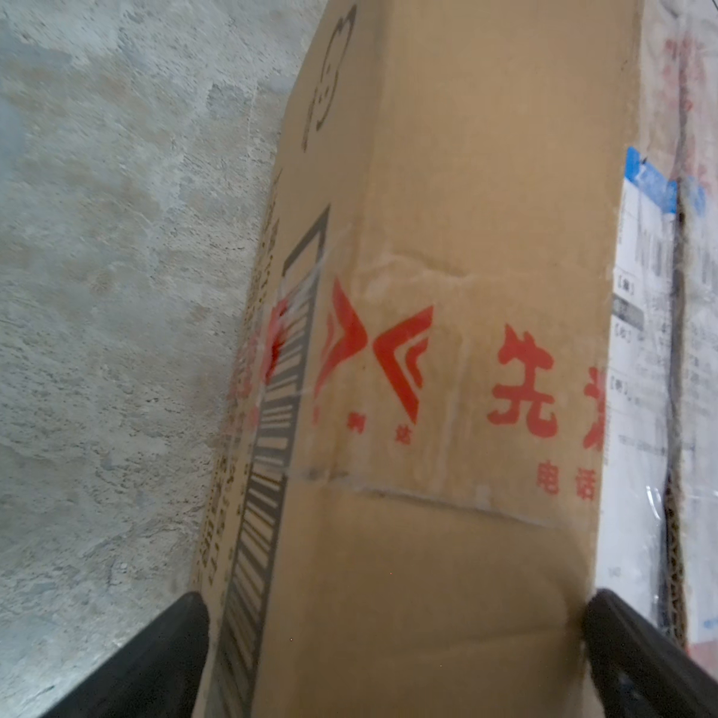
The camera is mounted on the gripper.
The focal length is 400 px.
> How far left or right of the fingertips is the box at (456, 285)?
right by 1.3 centimeters
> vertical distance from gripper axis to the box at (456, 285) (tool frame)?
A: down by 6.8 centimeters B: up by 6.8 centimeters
B: up by 6.8 centimeters
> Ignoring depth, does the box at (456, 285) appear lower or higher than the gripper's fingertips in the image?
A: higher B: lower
A: higher
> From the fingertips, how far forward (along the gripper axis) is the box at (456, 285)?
1.8 centimeters
